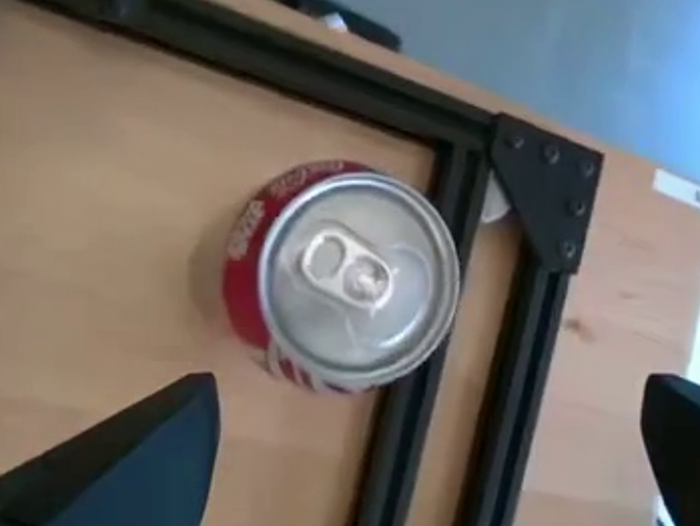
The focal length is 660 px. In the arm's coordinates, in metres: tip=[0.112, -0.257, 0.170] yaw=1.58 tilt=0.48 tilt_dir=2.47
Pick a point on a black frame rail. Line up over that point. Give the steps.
Black frame rail: at (424, 406)
Where the gripper would land: (266, 354)
Gap right in the picture: about 0.069 m
Gap up in the picture: about -0.024 m
Picture right, in the arm's axes = (cos(yaw), sin(yaw)) = (cos(1.58), sin(1.58)) = (-0.009, 1.000)
Picture up, in the arm's axes = (-sin(yaw), cos(yaw)) = (-1.000, -0.009)
Move = gap right * picture right + gap up * picture up = 0.069 * (-0.009, 1.000) + (-0.024) * (-1.000, -0.009) = (0.023, 0.069) m
New position = tip + move = (0.112, -0.257) + (0.023, 0.069) = (0.135, -0.188) m
Distance to move = sqrt(0.023^2 + 0.069^2) = 0.073 m
Already lined up (within 0.02 m)? 0.073 >= 0.02, so no
